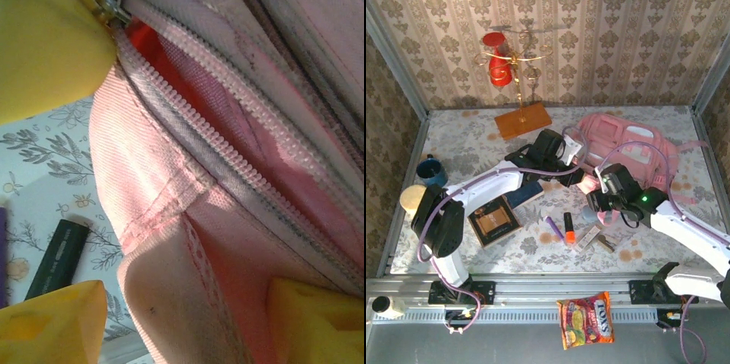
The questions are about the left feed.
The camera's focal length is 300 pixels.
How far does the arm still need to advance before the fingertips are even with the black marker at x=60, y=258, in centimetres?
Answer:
10.1 centimetres
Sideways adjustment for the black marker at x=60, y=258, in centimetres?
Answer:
left by 8.9 centimetres
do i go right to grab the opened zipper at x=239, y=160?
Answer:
yes
